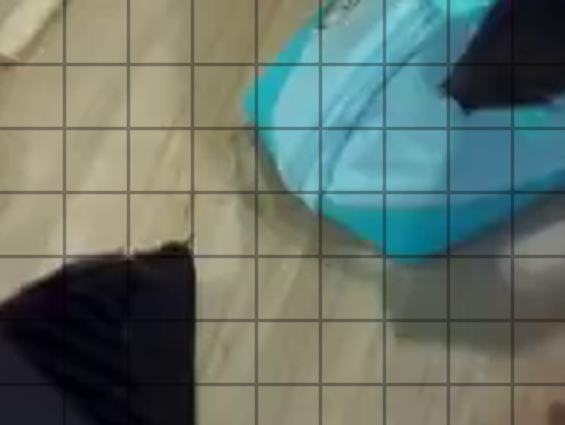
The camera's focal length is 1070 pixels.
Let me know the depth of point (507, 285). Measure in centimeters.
Close to 32.2 cm.
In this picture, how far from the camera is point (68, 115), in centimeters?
Its depth is about 35.5 cm.
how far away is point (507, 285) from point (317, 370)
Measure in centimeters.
roughly 6.3 cm
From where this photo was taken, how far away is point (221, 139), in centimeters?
Around 34.9 cm.
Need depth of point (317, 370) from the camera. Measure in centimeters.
Somewhere near 30.9 cm.
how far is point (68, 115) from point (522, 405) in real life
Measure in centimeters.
Somewhere around 17.1 cm.
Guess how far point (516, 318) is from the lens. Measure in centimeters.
31.7 cm, roughly.
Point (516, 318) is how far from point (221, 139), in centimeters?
Around 10.9 cm, point to point.
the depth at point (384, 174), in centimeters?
Looks like 29.6 cm.
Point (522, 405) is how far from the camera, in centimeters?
Maybe 30.4 cm.
